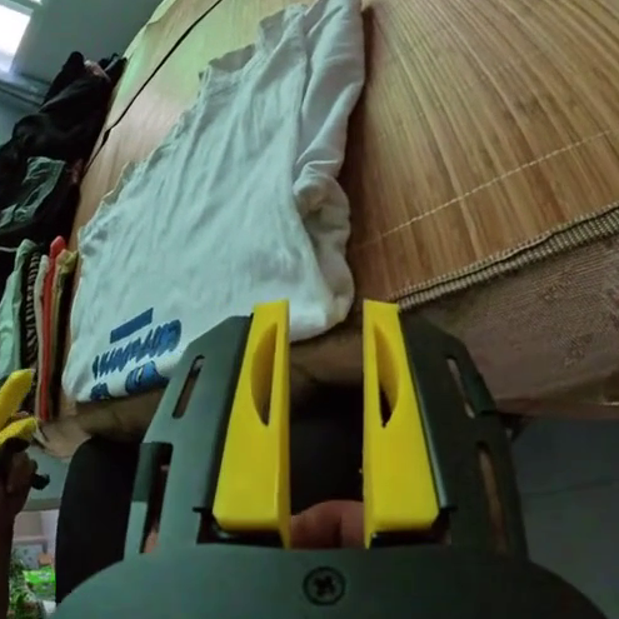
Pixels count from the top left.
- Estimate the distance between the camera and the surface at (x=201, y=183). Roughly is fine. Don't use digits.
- thirty-eight centimetres
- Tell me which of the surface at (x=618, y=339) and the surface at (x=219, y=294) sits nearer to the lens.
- the surface at (x=618, y=339)
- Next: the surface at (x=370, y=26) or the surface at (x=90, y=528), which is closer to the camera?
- the surface at (x=370, y=26)
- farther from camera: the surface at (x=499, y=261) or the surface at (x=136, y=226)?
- the surface at (x=136, y=226)
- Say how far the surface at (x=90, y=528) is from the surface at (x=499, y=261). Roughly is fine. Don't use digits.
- sixty-six centimetres
